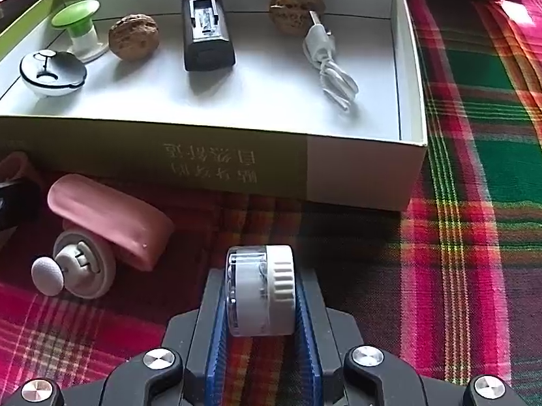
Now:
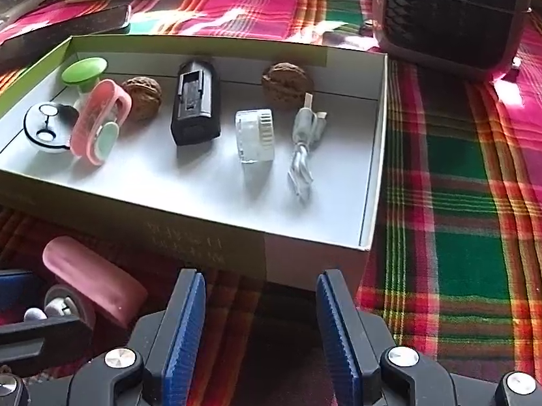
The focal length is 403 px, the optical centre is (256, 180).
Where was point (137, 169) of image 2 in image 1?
[148, 98]
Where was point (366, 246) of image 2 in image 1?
[420, 142]
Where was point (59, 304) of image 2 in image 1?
[73, 252]
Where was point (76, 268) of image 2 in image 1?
[88, 207]
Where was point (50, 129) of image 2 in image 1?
[49, 72]
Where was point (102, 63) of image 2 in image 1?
[94, 4]
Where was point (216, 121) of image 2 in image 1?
[230, 47]
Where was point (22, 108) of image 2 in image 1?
[14, 59]
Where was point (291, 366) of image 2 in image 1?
[350, 291]
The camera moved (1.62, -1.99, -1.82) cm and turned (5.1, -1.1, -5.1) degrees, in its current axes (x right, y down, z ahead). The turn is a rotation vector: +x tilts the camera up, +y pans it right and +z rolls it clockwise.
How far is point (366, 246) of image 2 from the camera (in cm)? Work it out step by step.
Match in image 1: (420, 142)
Lens distortion: too large to triangulate
Estimated depth ≈ 13.4 cm
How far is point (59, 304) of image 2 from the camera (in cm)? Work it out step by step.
Match in image 1: (73, 252)
Lens distortion: too large to triangulate
Estimated depth ≈ 14.1 cm
